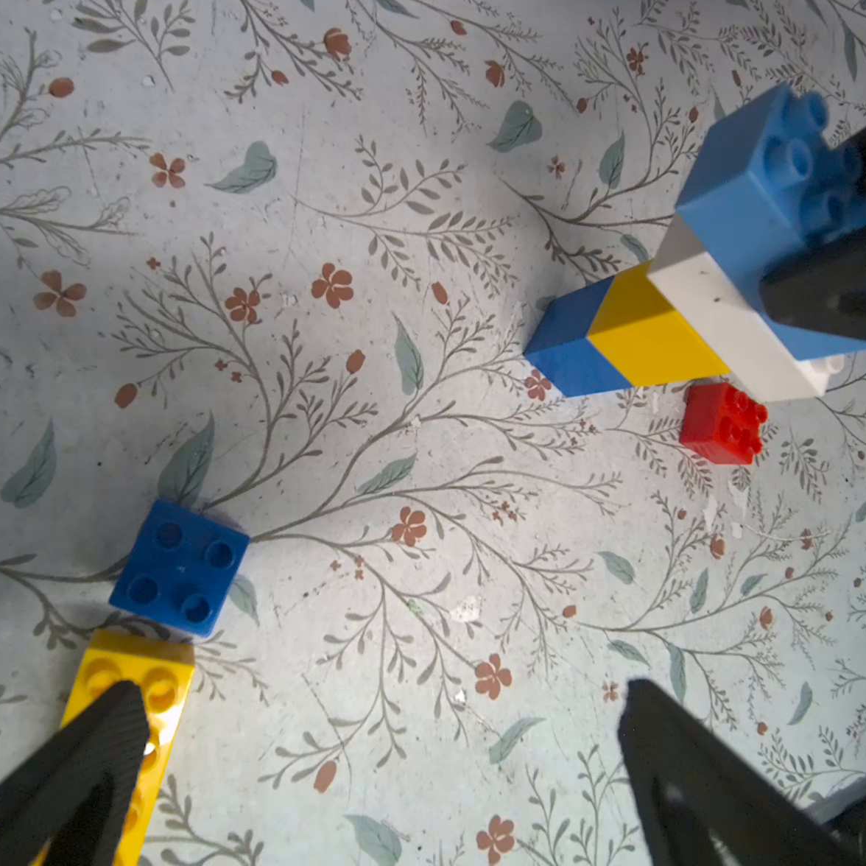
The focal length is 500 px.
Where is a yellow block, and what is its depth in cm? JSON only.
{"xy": [656, 329], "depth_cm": 16.8}
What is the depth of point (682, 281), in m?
0.146
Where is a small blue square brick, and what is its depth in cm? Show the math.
Location: (180, 566)
Opposite edges: (133, 550), (228, 592)
Apparent span = sqrt((228 - 133)^2 + (592 - 550)^2) = 104 px
Real span ≈ 3.1 cm
Distance = focal length * real span / apparent span = 500 * 3.1 / 104 = 14.9 cm
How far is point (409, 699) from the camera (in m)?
0.199
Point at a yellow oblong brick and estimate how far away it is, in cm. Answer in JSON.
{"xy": [157, 659], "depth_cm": 15.0}
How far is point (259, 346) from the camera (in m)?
0.184
